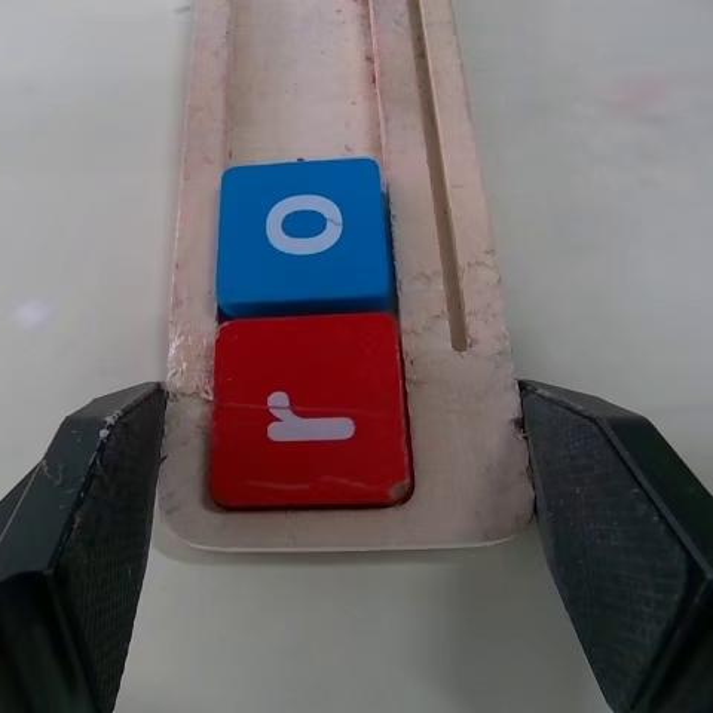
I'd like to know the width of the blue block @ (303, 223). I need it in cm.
The breadth of the blue block @ (303, 223) is about 3.0 centimetres.
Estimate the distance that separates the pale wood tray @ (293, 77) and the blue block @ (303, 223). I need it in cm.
Measured point to point, the pale wood tray @ (293, 77) and the blue block @ (303, 223) are 4.6 centimetres apart.
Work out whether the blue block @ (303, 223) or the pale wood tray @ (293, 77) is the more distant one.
Of the two, the blue block @ (303, 223) and the pale wood tray @ (293, 77), the farther is the pale wood tray.
